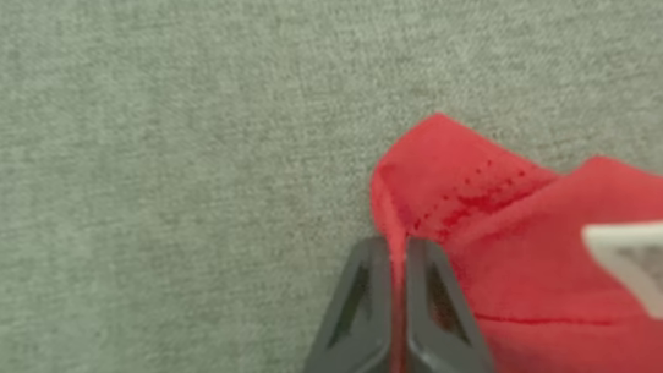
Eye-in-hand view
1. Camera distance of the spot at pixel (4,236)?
98 mm.
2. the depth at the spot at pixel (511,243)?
98 mm.
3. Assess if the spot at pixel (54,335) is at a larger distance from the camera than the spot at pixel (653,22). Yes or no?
No.
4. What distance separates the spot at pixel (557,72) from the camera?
110 mm.
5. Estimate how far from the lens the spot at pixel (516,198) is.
101 mm.
